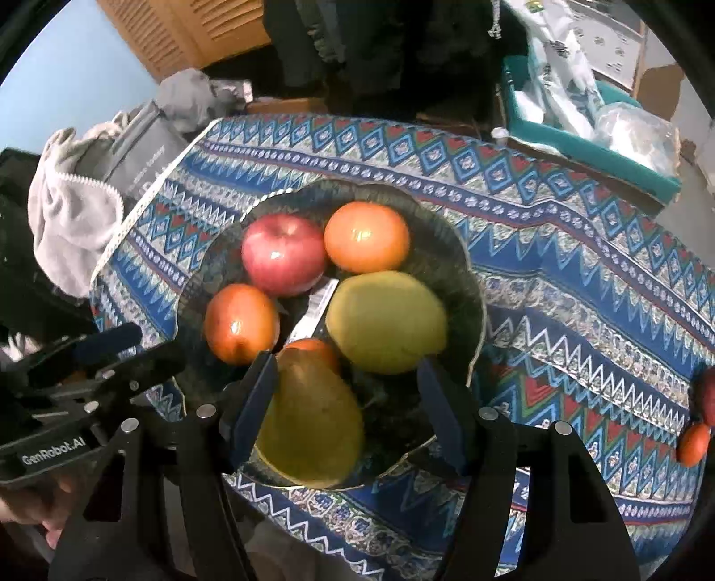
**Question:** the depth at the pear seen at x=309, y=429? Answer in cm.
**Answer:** Depth: 11.5 centimetres.

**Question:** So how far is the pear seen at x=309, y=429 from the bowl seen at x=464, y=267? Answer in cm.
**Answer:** Estimated: 13.2 centimetres.

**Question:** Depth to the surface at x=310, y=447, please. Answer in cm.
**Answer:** Around 11.3 centimetres.

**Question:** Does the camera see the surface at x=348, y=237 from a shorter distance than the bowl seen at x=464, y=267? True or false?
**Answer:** False.

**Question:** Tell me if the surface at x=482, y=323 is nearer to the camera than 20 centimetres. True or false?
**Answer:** True.

